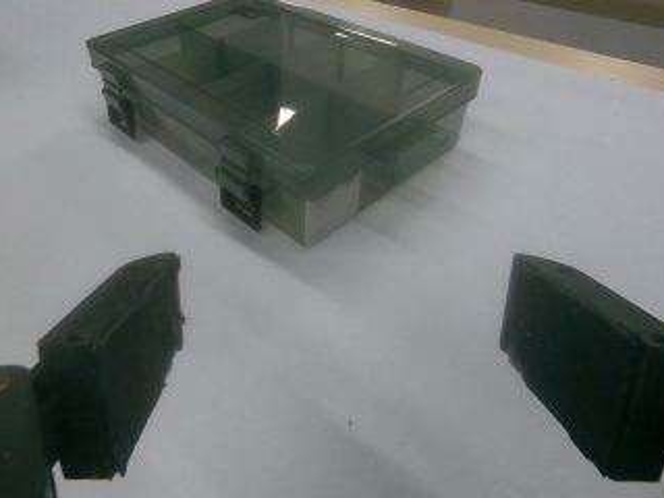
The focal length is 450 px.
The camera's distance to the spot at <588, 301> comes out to 8 centimeters.
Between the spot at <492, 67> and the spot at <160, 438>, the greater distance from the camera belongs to the spot at <492, 67>.
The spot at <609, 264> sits 21 centimeters from the camera.
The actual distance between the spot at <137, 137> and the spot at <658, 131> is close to 33 centimeters.
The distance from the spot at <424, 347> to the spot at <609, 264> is 10 centimeters.
